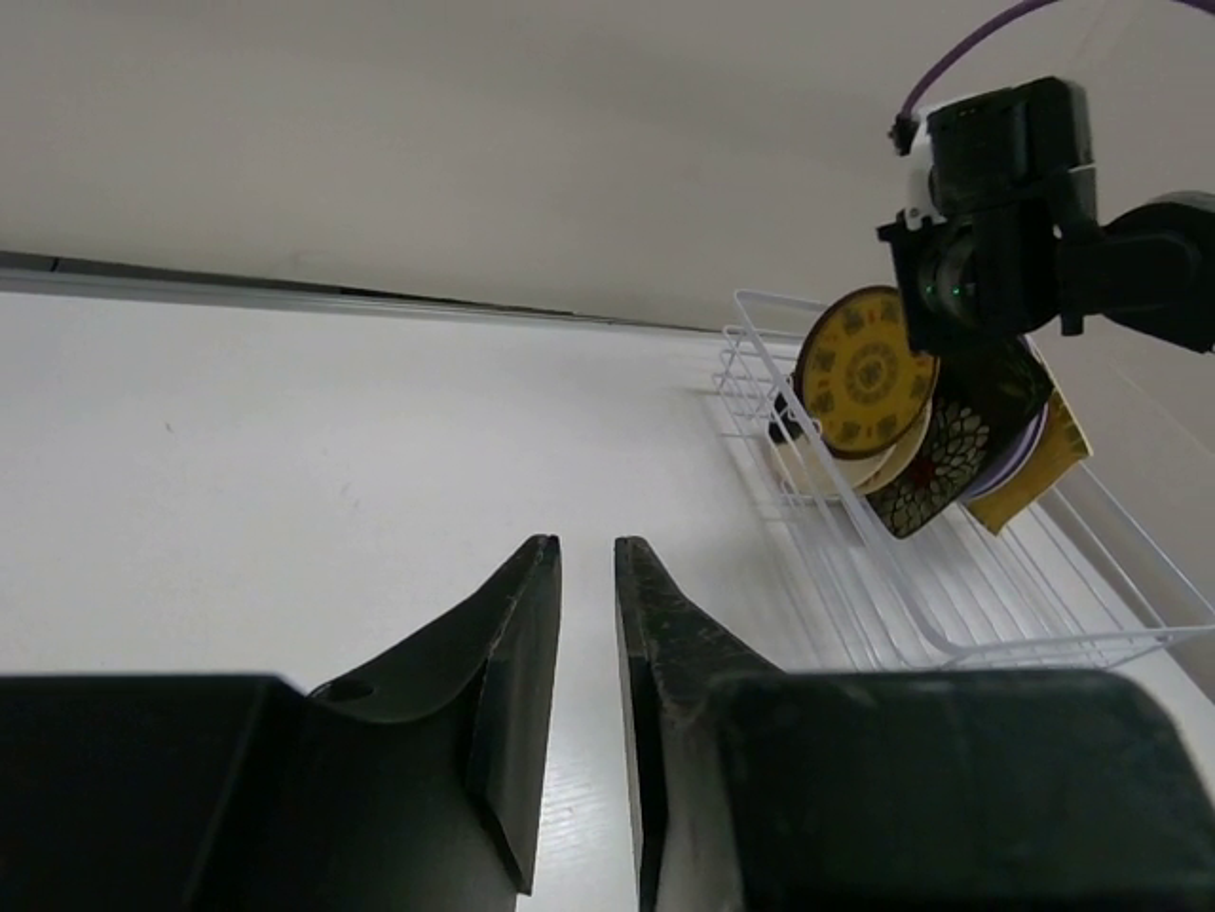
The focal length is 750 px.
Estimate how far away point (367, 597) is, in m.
0.477
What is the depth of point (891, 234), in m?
0.459
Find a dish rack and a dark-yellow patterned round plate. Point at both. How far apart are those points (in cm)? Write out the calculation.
Dish rack: pixel (959, 597), depth ≈ 67.6 cm
Dark-yellow patterned round plate: pixel (866, 388), depth ≈ 63.3 cm
Gap in the image plane ≈ 21.2 cm
Depth gap = 67.6 − 63.3 = 4.3 cm
Straight-line distance = √(gap in the image plane² + depth gap²) = √(21.2² + 4.3²) = 21.6 cm
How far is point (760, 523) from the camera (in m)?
0.659
